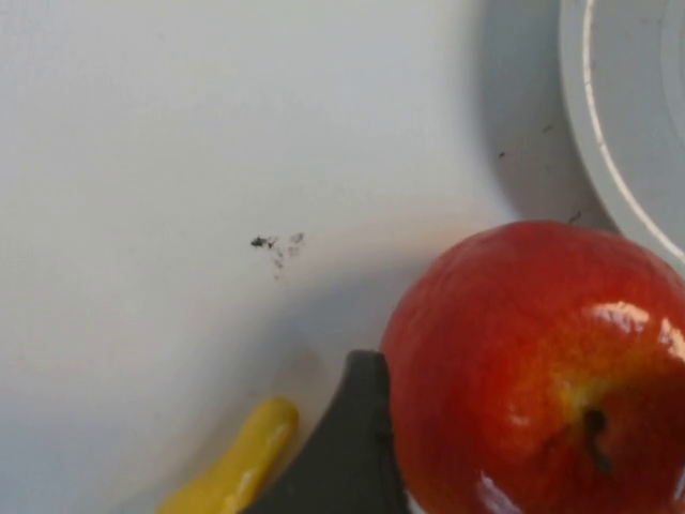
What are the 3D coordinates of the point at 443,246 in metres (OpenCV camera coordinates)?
(0.033, -0.008, 0.203)

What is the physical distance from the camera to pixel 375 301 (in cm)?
20.4

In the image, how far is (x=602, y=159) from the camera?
18.9 centimetres

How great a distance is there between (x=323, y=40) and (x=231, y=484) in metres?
0.135

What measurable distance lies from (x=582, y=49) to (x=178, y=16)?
12.3cm

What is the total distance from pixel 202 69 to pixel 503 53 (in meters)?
0.093

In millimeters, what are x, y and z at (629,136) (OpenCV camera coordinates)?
(87, -40, 195)

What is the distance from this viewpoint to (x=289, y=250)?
0.671 ft

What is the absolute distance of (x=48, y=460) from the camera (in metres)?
0.209

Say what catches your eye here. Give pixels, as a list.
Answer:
- apple (535, 365)

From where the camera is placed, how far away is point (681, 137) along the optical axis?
0.196 m

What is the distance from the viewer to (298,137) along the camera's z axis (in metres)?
0.203

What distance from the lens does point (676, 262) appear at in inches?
7.66

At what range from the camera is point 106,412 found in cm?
20.8

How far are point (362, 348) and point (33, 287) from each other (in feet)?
0.347
